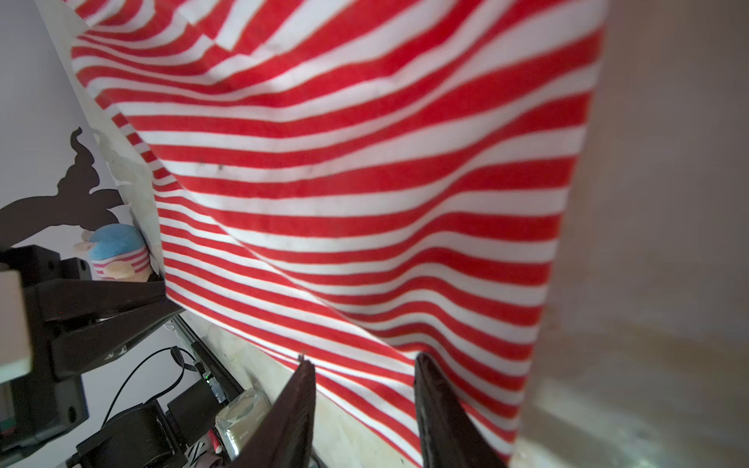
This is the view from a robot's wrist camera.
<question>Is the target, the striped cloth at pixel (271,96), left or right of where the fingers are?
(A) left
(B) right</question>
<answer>(A) left</answer>
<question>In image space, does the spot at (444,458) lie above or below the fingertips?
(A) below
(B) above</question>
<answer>(A) below</answer>
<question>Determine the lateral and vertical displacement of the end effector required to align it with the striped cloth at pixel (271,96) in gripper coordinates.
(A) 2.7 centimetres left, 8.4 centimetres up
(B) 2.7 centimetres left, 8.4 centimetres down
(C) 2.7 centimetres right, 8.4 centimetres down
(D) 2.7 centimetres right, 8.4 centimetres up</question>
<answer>(A) 2.7 centimetres left, 8.4 centimetres up</answer>
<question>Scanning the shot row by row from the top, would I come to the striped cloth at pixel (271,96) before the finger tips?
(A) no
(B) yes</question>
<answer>(B) yes</answer>
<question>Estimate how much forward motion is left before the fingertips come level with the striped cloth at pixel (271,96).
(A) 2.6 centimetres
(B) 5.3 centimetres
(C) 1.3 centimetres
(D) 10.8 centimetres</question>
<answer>(A) 2.6 centimetres</answer>
